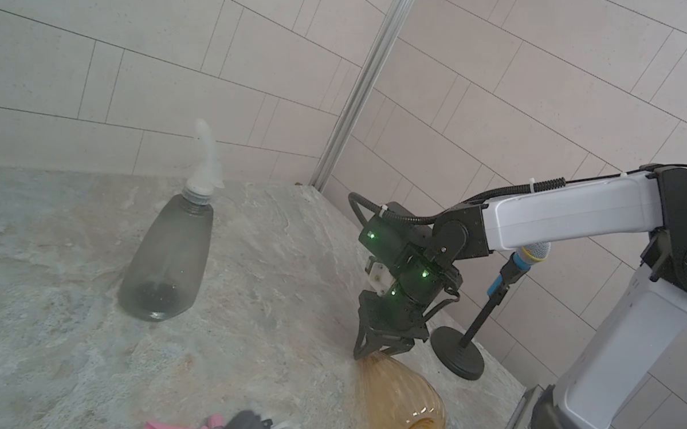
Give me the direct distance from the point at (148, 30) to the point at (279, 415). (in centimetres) 55.1 centimeters
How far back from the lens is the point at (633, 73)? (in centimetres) 61.3 centimeters
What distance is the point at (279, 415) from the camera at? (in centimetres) 45.2 centimeters
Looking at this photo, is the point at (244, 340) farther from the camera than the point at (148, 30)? No
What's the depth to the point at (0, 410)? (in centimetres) 35.8 centimeters
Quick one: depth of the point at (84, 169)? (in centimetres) 69.0 centimeters
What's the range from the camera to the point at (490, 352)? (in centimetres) 78.3 centimeters
